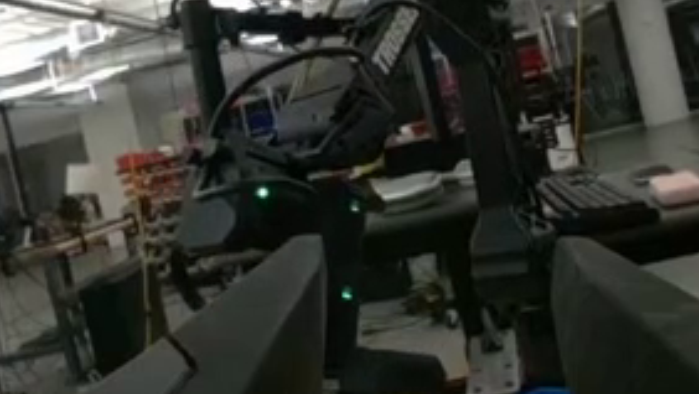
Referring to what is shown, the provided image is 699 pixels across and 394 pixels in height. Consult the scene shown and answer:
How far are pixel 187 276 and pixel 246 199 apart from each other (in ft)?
0.35

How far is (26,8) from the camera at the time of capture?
4.53 meters

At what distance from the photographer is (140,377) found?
0.224 ft

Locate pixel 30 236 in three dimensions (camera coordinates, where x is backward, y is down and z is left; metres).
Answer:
(-4.035, 0.190, 1.576)

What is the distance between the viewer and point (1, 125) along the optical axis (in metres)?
4.53

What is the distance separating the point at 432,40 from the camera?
73.2 centimetres

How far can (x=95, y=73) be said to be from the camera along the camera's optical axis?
466.8cm

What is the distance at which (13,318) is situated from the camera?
12.693 ft

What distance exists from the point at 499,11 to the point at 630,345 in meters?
0.68

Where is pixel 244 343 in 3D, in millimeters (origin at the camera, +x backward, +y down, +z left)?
(-74, 13, 10)

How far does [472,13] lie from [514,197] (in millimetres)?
171

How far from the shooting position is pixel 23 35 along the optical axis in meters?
4.58

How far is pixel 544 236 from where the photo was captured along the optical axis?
0.75 metres

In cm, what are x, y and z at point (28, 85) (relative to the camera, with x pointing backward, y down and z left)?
(-466.9, -65.4, 186.7)

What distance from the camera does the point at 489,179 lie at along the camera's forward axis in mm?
732
